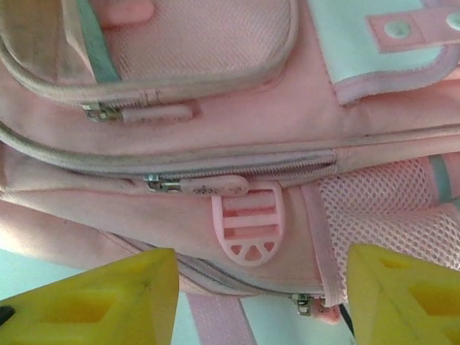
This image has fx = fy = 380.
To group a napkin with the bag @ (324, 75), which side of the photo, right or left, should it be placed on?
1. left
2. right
2.

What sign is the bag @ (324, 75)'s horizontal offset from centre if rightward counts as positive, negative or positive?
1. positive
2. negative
1.

